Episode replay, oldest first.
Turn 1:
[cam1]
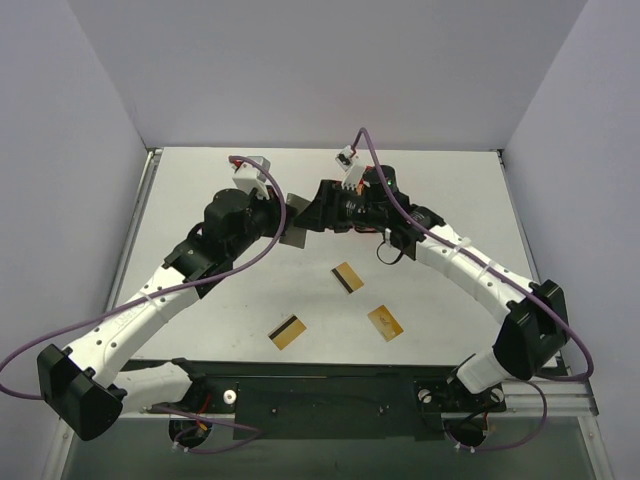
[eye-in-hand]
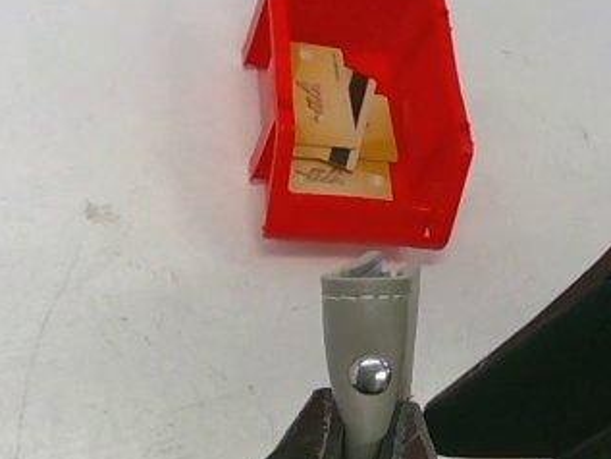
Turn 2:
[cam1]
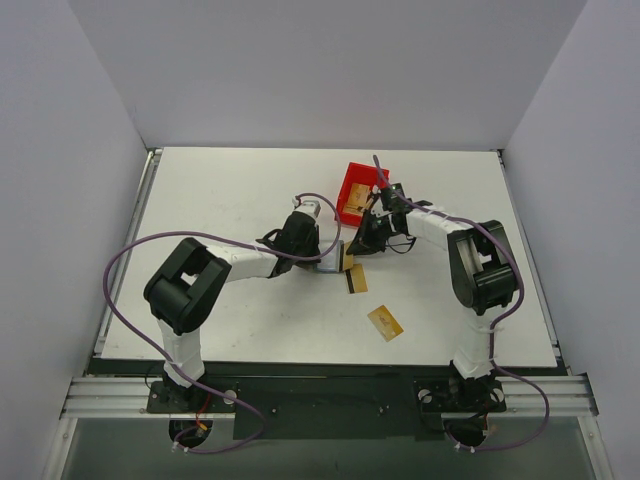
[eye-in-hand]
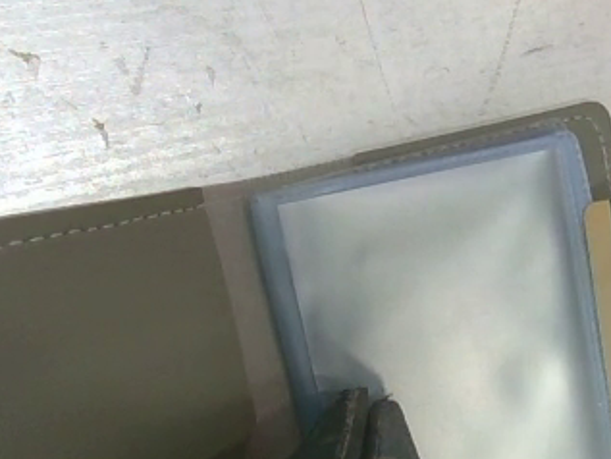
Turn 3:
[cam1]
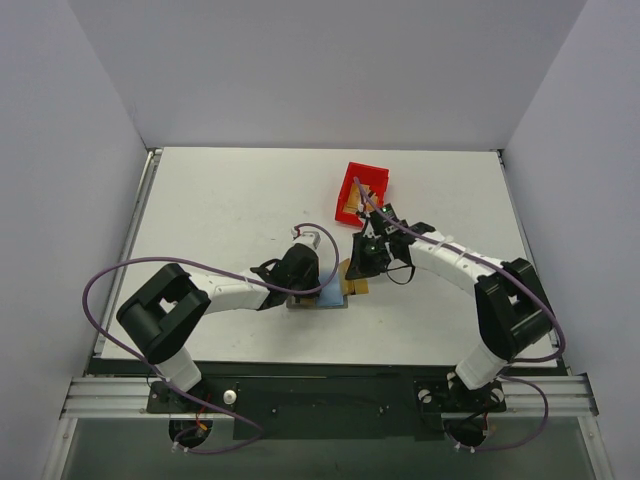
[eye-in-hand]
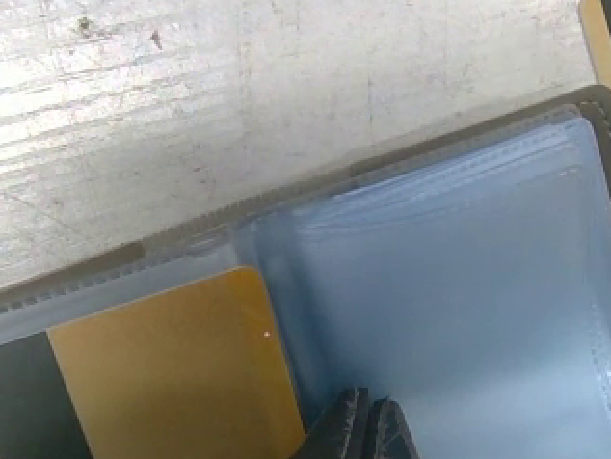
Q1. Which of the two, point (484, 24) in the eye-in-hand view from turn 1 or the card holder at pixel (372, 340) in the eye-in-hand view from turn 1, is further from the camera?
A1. Point (484, 24) in the eye-in-hand view from turn 1 is further.

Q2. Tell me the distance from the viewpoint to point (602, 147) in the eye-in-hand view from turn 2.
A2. 0.164 metres, roughly.

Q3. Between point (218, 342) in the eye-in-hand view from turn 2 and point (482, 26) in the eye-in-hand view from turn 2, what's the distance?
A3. Roughly 0.085 metres.

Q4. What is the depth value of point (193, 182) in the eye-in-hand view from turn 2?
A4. About 0.151 metres from the camera.

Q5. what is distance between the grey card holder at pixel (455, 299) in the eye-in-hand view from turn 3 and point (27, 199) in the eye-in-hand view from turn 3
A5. Roughly 0.078 metres in a straight line.

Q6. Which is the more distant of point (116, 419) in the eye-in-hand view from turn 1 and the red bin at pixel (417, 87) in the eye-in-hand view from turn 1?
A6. The red bin at pixel (417, 87) in the eye-in-hand view from turn 1 is further.

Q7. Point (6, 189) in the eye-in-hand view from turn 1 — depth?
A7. I'd say 0.451 metres.

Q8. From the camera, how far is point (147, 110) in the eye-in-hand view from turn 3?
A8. 0.140 metres, roughly.

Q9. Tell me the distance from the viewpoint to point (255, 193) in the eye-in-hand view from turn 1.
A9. Looks like 0.495 metres.

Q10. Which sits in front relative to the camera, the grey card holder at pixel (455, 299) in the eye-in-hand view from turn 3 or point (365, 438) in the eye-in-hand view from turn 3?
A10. Point (365, 438) in the eye-in-hand view from turn 3, it seems.

